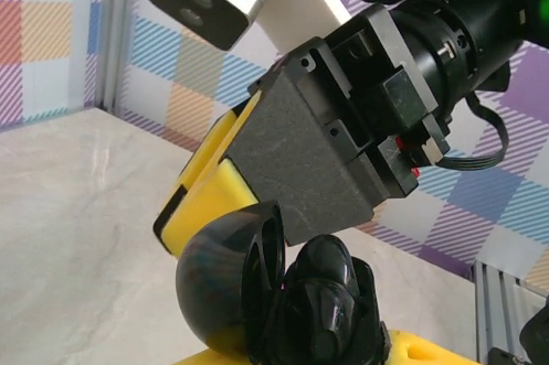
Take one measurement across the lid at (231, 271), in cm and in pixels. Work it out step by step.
Actual size ≈ 1.8 cm
Edge pixels: (181, 257), (276, 285)
Size in the image = √((276 - 181)² + (285 - 257)²) = 99 px
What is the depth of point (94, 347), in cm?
37.5
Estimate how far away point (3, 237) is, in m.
0.445
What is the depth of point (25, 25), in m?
0.614
